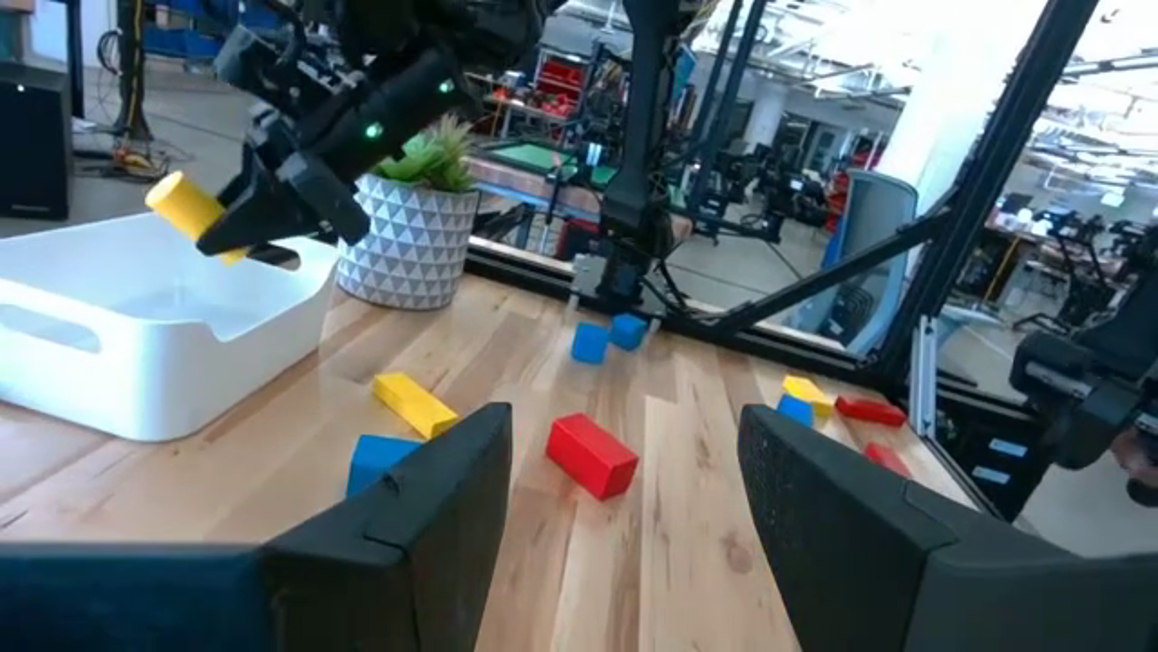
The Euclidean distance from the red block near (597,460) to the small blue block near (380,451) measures 6in.
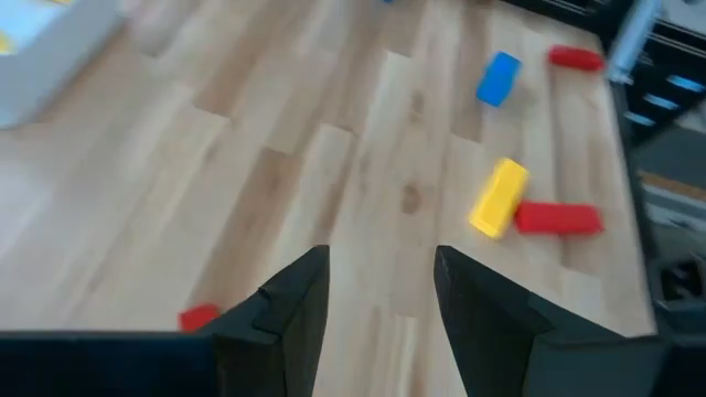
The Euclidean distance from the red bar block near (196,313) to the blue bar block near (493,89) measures 15in.
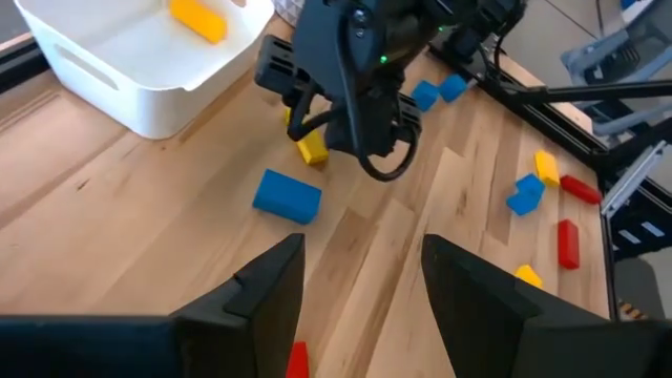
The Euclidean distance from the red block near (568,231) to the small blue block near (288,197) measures 17in.
